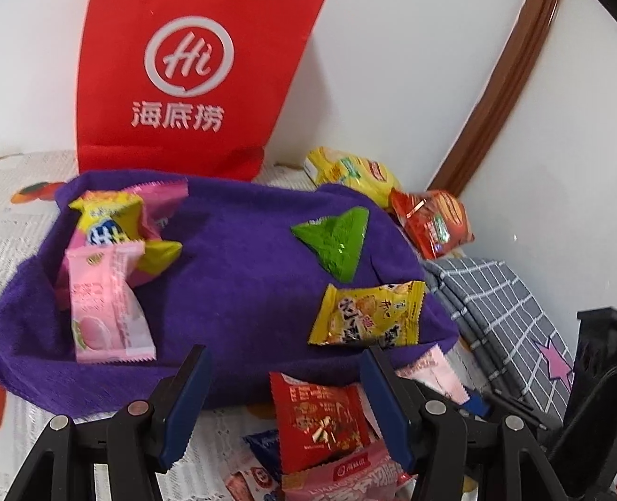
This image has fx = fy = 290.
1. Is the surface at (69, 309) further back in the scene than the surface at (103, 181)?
no
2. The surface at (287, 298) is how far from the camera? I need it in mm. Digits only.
236
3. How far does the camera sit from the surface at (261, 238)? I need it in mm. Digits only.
280
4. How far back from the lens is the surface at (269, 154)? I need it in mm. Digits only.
448
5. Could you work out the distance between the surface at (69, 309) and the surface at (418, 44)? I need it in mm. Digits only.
584
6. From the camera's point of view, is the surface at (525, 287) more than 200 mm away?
yes
